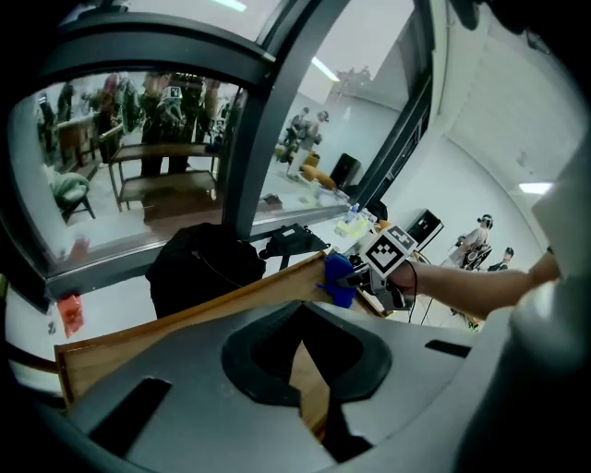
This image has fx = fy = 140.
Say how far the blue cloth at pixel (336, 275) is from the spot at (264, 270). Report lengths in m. About 0.354 m.
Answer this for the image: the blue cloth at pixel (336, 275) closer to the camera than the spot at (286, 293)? No.
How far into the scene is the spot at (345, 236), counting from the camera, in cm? About 120.5 cm.
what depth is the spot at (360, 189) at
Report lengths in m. About 1.702 m.
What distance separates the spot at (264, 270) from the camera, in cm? About 59.0 cm.
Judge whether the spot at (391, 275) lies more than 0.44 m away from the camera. No.
